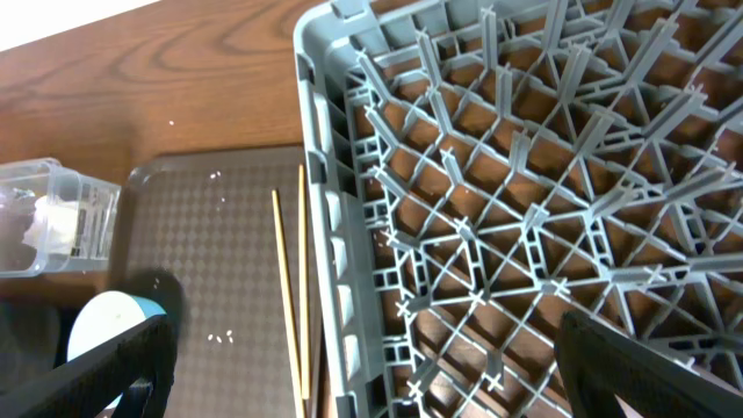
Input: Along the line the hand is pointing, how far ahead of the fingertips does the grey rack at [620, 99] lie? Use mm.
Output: 257 millimetres
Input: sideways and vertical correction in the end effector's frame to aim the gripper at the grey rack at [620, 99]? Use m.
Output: Right by 0.213 metres; up by 0.023 metres
